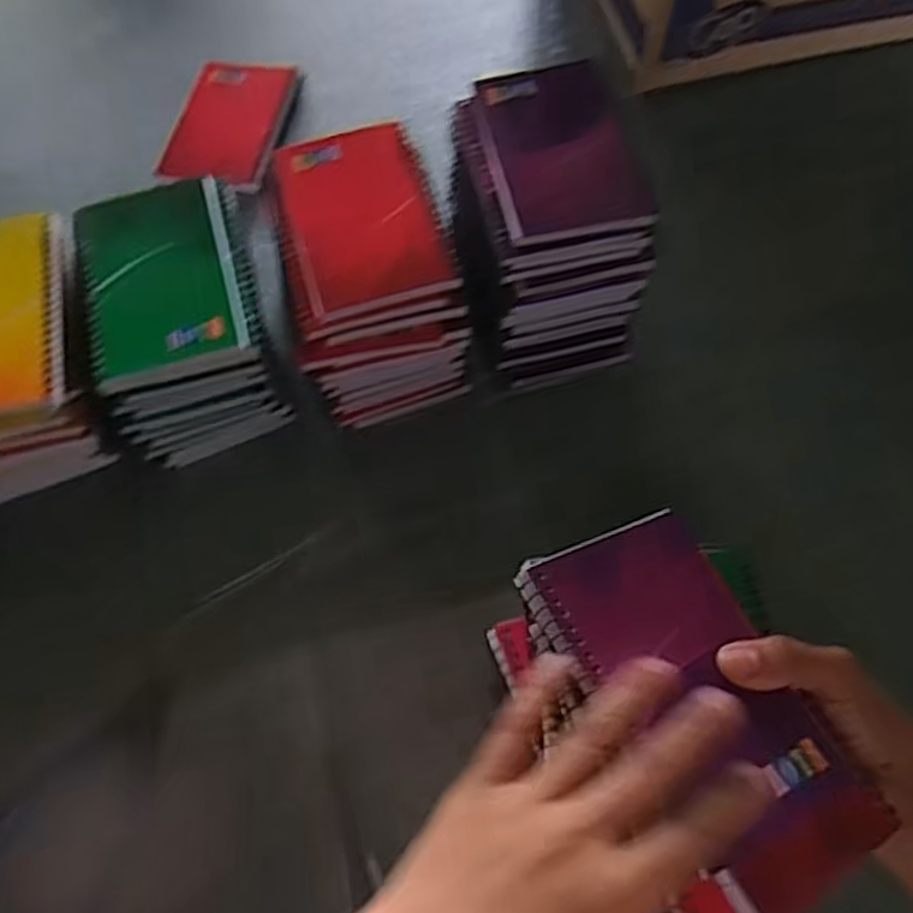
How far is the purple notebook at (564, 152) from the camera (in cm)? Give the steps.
Endpoints: (536, 69), (585, 234)
Physical size ≈ 10.1 cm
Size in pixels = √((585 - 536)² + (234 - 69)²) = 172 px
Focal length ≈ 800 px
Distance = focal length · physical size / size in pixels = 800 · 10.1 / 172 = 47.0 cm
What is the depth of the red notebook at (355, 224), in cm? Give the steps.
Endpoints: (338, 132), (393, 304)
Physical size ≈ 10.5 cm
Size in pixels = √((393 - 338)² + (304 - 132)²) = 181 px
Distance = focal length · physical size / size in pixels = 800 · 10.5 / 181 = 46.4 cm
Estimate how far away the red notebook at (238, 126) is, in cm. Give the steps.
Endpoints: (155, 174), (299, 70)
Physical size ≈ 13.9 cm
Size in pixels = √((299 - 155)² + (174 - 70)²) = 178 px
Distance = focal length · physical size / size in pixels = 800 · 13.9 / 178 = 62.5 cm
